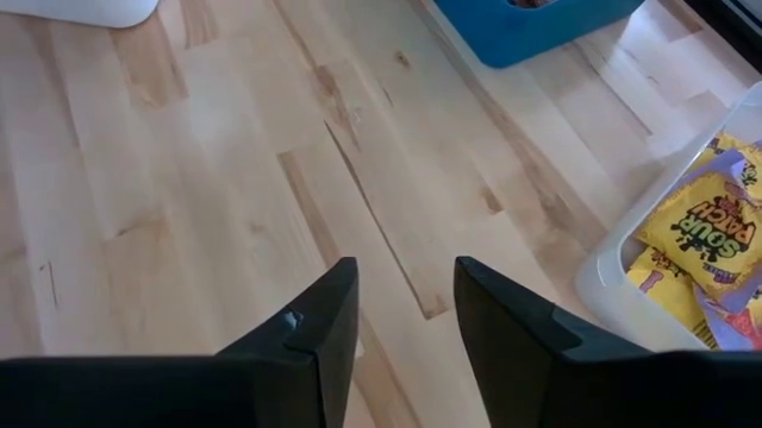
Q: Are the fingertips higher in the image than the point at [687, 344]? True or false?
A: True
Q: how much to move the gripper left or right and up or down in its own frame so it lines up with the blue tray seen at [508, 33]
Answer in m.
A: right: 0.084, then up: 0.078
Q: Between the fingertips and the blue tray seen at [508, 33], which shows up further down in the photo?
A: The fingertips
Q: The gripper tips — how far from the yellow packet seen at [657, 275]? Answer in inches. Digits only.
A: 8.7
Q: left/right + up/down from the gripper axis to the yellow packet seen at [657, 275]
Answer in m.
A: right: 0.169, then down: 0.071
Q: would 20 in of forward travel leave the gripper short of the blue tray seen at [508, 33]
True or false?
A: False
